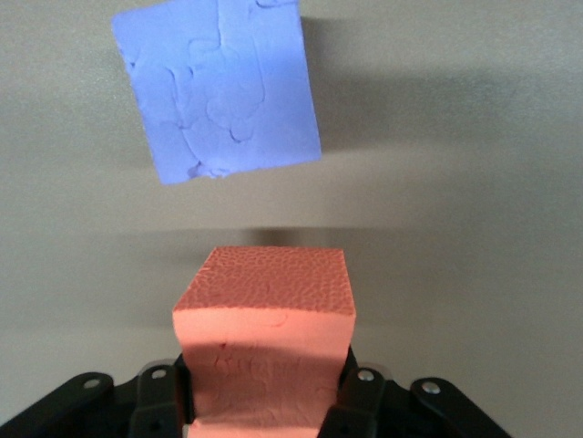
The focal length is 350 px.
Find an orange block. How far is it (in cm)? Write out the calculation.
Location: (264, 315)
Edge pixels: (179, 342), (349, 342)
Span in pixels = 349 - 179 = 170 px
Actual span ≈ 5.5 cm
Depth = focal length × actual span / span in pixels = 350 × 5.5 / 170 = 11.3 cm
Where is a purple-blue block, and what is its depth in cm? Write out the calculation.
Location: (217, 67)
Edge pixels: (135, 97), (307, 71)
Span in pixels = √((307 - 135)² + (97 - 71)²) = 174 px
Actual span ≈ 5.9 cm
Depth = focal length × actual span / span in pixels = 350 × 5.9 / 174 = 11.9 cm
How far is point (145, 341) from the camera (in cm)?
22.7
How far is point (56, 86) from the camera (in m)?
0.175
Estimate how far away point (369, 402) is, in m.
0.099
